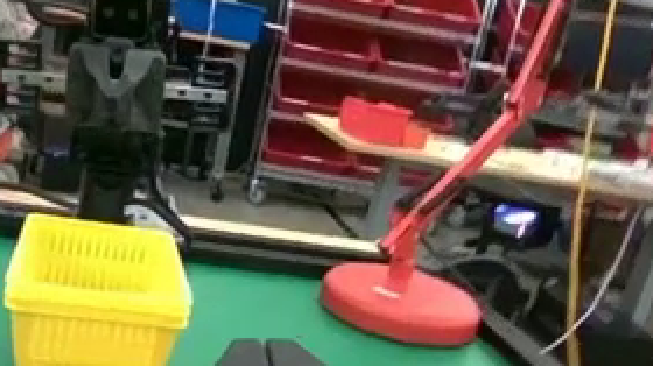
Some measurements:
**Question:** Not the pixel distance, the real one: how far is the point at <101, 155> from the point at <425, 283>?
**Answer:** 0.33 m

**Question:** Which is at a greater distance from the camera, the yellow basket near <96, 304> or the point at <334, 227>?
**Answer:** the point at <334, 227>

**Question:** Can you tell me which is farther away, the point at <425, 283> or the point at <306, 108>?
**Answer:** the point at <306, 108>

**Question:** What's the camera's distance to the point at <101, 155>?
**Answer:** 0.70 m

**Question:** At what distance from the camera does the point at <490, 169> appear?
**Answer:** 2.55 m

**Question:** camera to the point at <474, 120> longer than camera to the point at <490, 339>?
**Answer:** yep

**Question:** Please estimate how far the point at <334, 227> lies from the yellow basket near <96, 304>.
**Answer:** 3.79 m

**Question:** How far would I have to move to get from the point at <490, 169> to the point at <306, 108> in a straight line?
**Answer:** 1.92 m

